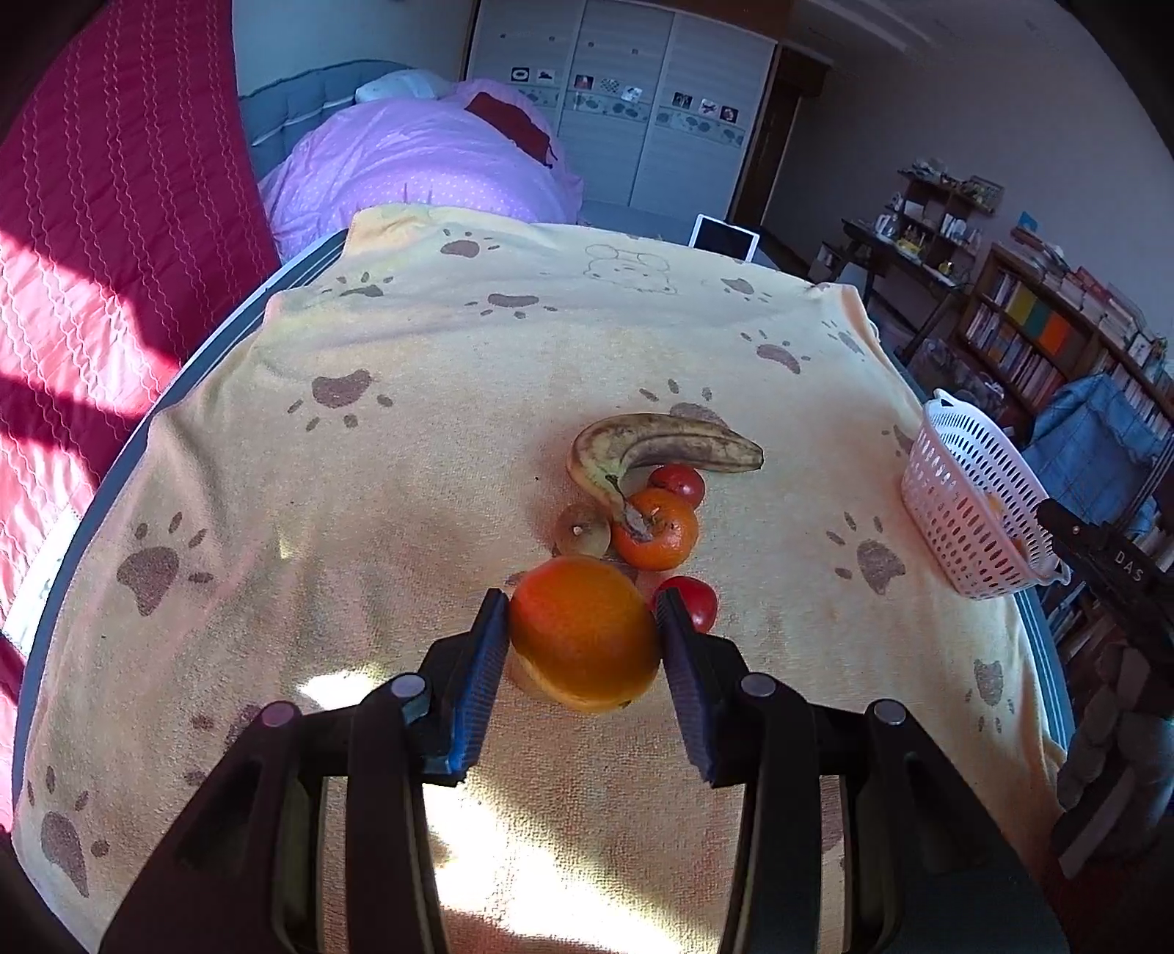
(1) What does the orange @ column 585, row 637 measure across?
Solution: To fit around the orange @ column 585, row 637, the fingers should spread 3.6 cm.
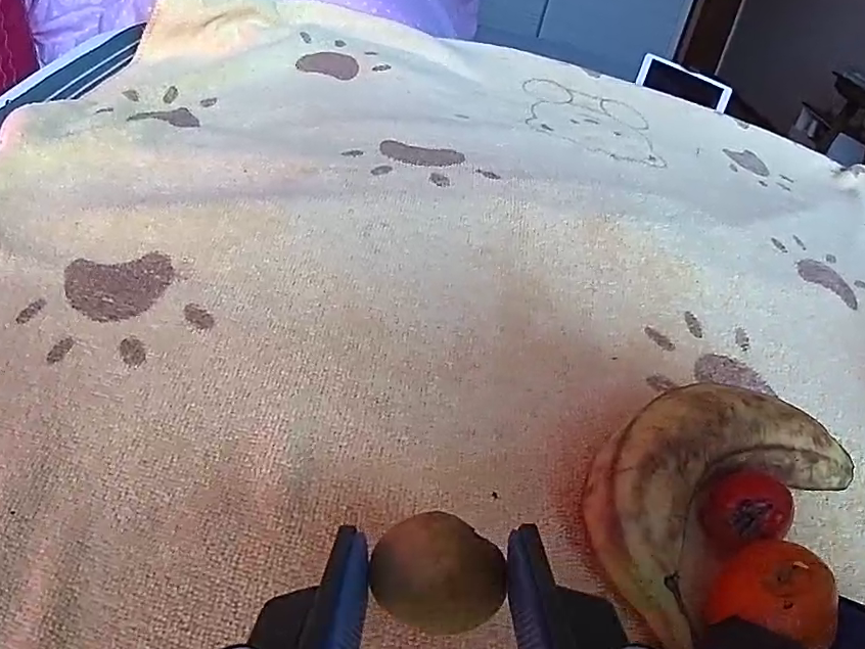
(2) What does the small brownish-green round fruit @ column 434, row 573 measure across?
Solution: To fit around the small brownish-green round fruit @ column 434, row 573, the fingers should spread 2.8 cm.
